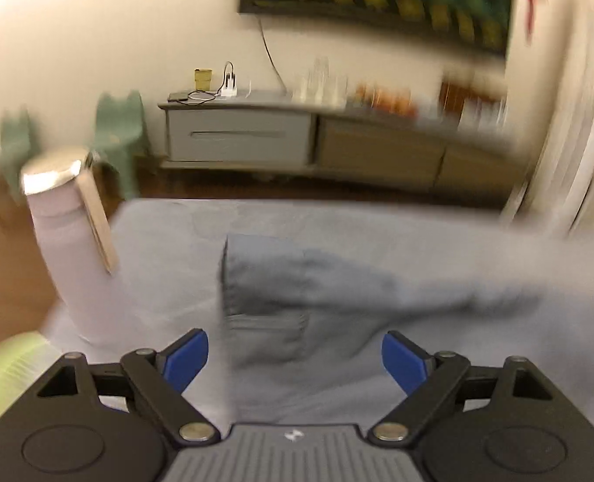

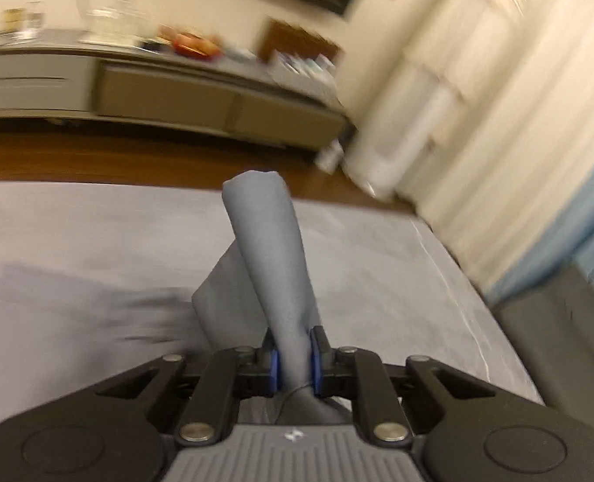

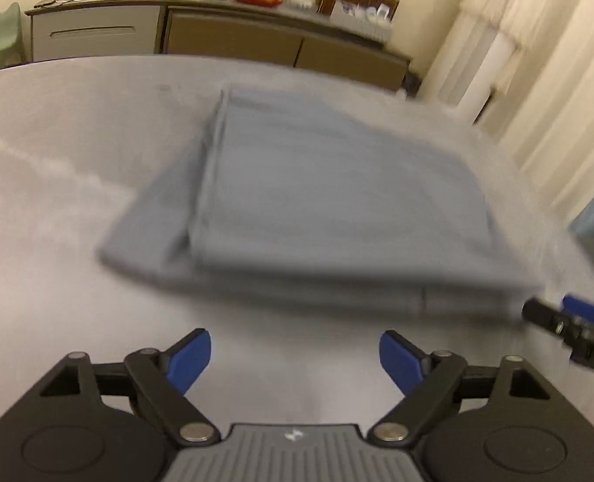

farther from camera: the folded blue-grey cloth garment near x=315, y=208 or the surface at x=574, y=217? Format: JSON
{"result": "surface at x=574, y=217"}
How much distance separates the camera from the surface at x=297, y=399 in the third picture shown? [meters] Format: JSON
{"result_m": 0.16}
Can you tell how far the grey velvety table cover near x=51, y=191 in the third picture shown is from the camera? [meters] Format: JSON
{"result_m": 0.20}
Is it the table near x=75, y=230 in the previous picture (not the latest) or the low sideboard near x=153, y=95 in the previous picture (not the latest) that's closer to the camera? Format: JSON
{"result": "table"}
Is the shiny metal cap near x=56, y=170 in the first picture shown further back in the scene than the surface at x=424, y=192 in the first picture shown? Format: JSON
{"result": false}
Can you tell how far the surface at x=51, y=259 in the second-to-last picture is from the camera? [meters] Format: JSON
{"result_m": 0.29}
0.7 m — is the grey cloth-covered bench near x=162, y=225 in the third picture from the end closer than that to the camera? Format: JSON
{"result": true}
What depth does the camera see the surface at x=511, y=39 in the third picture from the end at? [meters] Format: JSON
{"result_m": 1.29}
